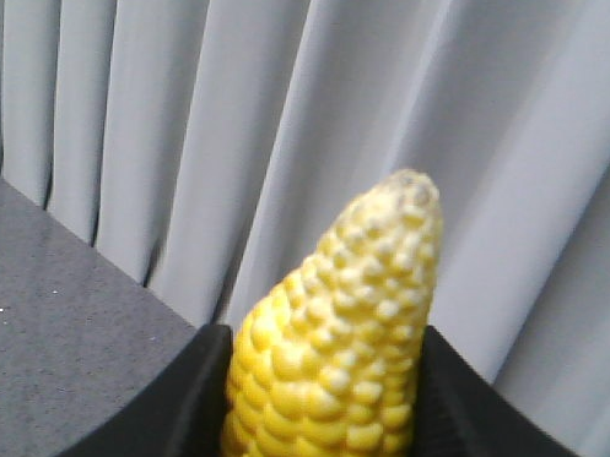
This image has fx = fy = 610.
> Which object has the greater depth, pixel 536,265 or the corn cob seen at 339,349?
Between the corn cob seen at 339,349 and pixel 536,265, the one that lies farther from the camera is pixel 536,265.
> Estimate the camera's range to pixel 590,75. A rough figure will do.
From the viewpoint of this photo, pixel 590,75 is 45 cm away.
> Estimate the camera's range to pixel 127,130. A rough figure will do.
In camera coordinates, pixel 127,130 has a depth of 79 cm.
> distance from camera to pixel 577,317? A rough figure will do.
From the lens, pixel 577,317 is about 53 cm away.
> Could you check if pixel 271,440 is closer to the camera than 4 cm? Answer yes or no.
no
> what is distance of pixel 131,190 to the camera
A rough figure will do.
Relative to the camera, pixel 131,190 sits at a depth of 82 cm.
